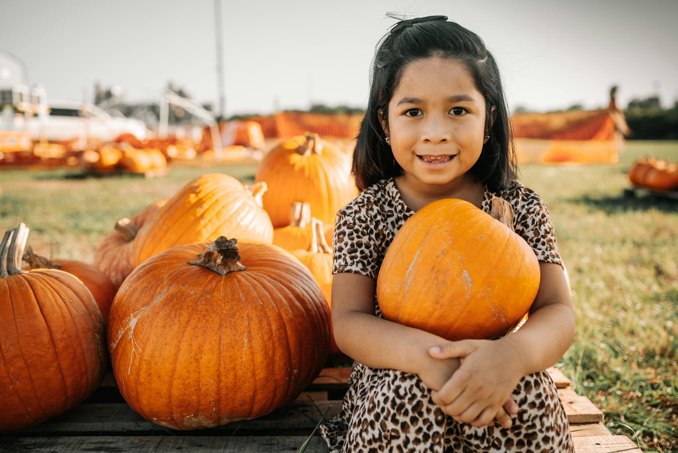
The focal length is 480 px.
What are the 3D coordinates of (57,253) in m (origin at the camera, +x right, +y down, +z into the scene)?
(-2.73, 0.26, 4.66)

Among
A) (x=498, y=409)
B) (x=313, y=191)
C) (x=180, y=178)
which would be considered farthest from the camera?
(x=180, y=178)

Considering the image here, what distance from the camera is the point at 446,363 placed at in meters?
1.22

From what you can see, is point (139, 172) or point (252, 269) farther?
point (139, 172)

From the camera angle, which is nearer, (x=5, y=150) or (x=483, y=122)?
(x=483, y=122)

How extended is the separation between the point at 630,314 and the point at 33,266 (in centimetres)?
345

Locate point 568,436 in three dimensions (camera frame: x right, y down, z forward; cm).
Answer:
(64, 59, 135)

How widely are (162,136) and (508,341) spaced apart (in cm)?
2287

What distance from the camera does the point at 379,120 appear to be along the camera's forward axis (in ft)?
6.25

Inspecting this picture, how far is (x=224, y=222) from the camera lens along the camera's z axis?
2322mm

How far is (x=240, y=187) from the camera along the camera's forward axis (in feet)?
8.36

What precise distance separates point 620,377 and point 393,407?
1779mm

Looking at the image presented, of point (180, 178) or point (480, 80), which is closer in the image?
point (480, 80)

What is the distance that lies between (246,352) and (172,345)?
0.79 ft

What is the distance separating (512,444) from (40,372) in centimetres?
150

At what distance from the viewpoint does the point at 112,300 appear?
7.30 feet

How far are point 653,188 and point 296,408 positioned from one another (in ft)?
25.4

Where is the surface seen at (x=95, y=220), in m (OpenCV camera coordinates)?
(-3.20, -0.08, 6.31)

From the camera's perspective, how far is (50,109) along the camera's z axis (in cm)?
2870

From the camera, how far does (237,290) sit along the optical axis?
169 cm

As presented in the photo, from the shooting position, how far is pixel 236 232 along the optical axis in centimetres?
233

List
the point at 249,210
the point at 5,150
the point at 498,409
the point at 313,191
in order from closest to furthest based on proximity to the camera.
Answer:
the point at 498,409, the point at 249,210, the point at 313,191, the point at 5,150

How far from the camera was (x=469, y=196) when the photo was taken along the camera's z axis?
1.85m
